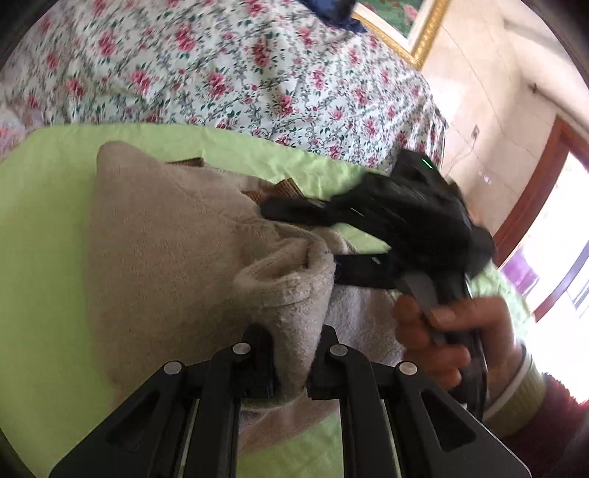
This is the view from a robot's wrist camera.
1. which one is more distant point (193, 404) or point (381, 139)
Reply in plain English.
The more distant is point (381, 139).
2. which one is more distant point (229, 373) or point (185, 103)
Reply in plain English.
The more distant is point (185, 103).
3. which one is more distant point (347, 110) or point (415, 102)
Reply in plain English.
The more distant is point (415, 102).
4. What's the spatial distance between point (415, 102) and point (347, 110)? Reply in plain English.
Roughly 32.1 cm in a straight line.
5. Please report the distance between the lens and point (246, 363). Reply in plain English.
Roughly 7.4 cm.
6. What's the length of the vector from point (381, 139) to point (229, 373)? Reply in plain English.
I get 70.1 cm.
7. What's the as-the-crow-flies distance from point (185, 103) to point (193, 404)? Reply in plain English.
roughly 44.7 cm
